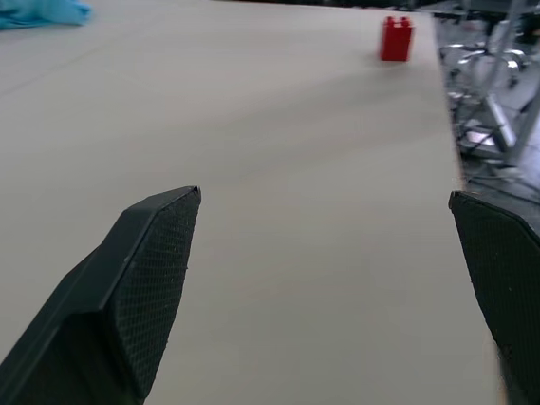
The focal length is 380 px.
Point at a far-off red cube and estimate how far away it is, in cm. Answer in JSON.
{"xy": [397, 36], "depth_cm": 43.2}
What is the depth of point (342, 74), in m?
0.405
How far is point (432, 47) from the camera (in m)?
0.483
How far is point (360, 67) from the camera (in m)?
0.422
